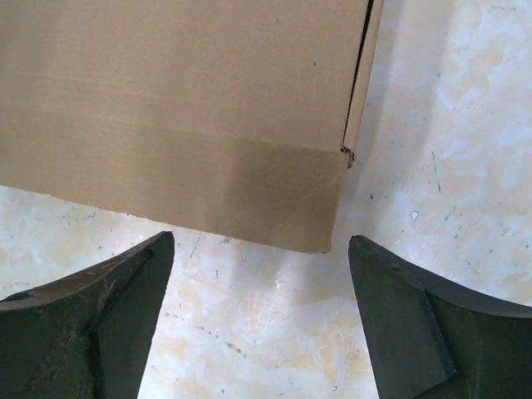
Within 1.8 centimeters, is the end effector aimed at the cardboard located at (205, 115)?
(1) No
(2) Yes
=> 1
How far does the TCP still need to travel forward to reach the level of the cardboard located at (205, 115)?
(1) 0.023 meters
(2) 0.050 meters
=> 2
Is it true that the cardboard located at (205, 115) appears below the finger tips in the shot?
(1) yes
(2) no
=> 2
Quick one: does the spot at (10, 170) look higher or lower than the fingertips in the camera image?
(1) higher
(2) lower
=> 1
